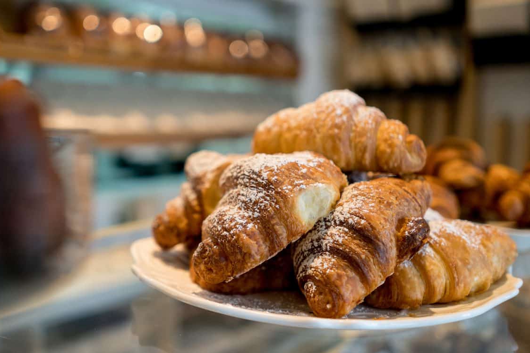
Compared with the wooden shelf at [132, 60], is the surface at [289, 281] farther from the camera? (yes/no) no
For the surface at [229, 118] and the surface at [287, 125], how much farther from the camera is the first? 1.86m
Distance of the white ceramic plate at [294, 303] from the lens? 0.69m
